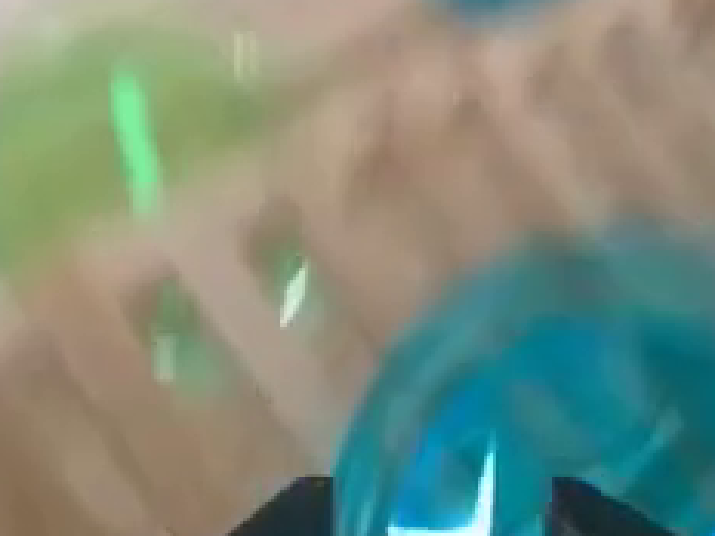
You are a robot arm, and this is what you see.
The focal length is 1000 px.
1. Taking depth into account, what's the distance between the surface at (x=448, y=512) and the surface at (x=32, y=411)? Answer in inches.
about 3.0 inches
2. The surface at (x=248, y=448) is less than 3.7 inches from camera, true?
nope
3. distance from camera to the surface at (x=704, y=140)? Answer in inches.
about 10.0 inches
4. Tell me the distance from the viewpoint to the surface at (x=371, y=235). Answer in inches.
about 8.3 inches
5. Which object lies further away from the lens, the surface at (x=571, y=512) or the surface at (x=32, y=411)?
the surface at (x=32, y=411)
